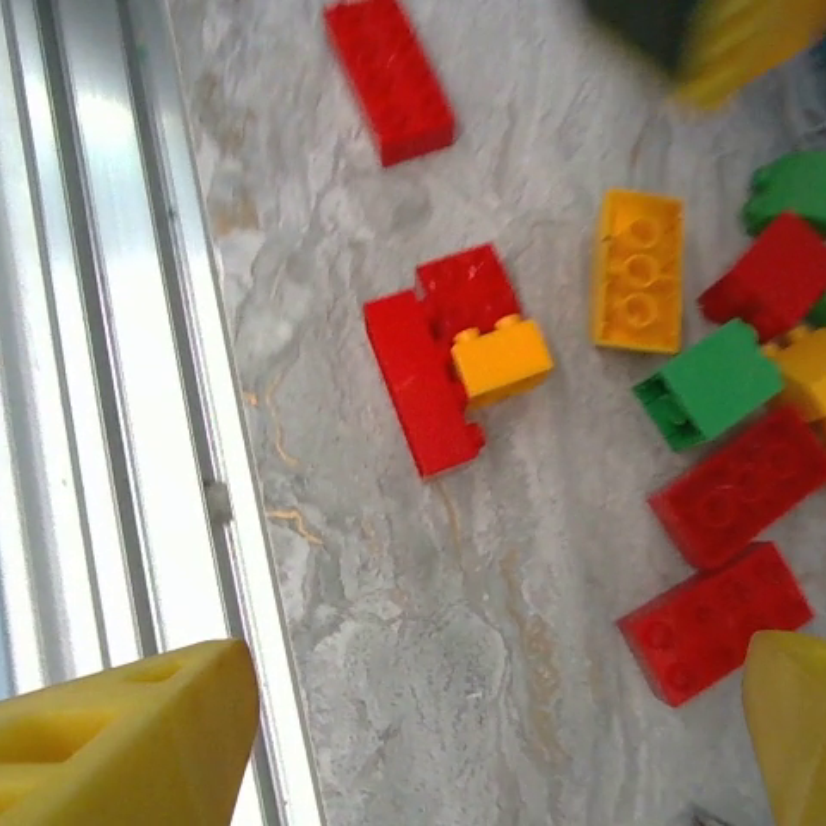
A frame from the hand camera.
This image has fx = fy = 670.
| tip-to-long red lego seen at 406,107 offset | Left by 3.4 cm, up by 6.9 cm, forward by 21.8 cm. |
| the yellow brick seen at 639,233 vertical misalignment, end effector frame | Up by 2.3 cm. |
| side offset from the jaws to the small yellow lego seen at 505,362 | Right by 0.3 cm. |
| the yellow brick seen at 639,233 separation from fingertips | 21.0 cm. |
